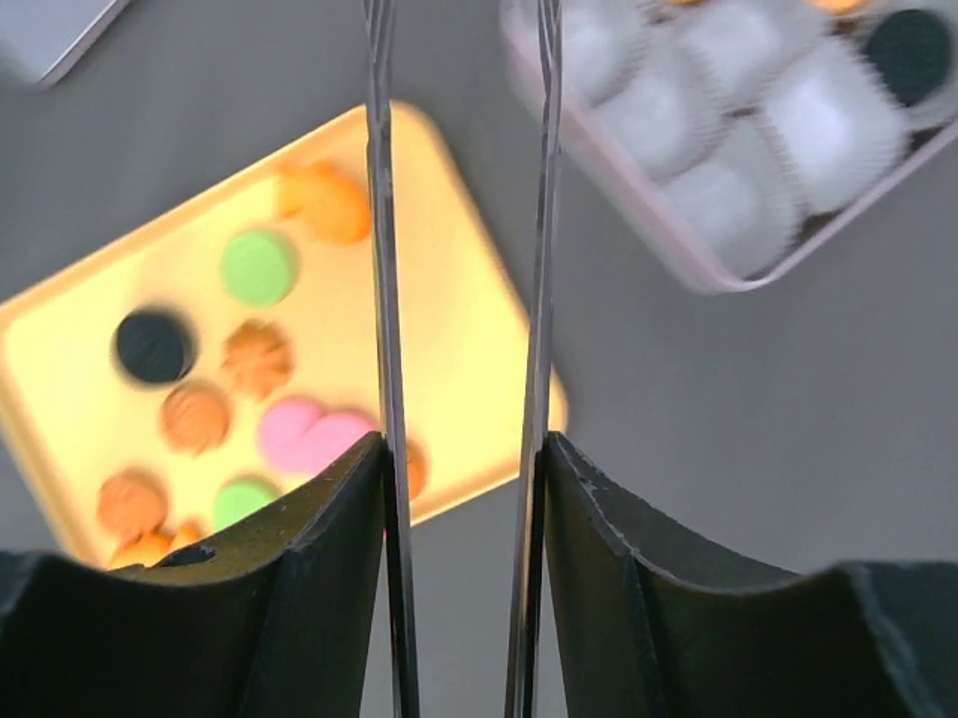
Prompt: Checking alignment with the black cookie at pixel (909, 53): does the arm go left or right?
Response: It's right for the black cookie at pixel (909, 53).

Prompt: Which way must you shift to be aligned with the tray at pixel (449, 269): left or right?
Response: Left, that's it.

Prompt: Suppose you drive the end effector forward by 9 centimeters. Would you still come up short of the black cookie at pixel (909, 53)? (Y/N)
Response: Y

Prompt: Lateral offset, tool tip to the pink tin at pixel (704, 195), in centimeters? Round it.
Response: Probably 12 centimeters right.

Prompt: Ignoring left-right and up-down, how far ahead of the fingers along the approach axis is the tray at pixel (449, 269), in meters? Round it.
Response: Looks like 0.17 meters.

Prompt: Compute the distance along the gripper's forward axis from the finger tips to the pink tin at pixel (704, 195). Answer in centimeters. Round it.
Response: That'd be 17 centimeters.

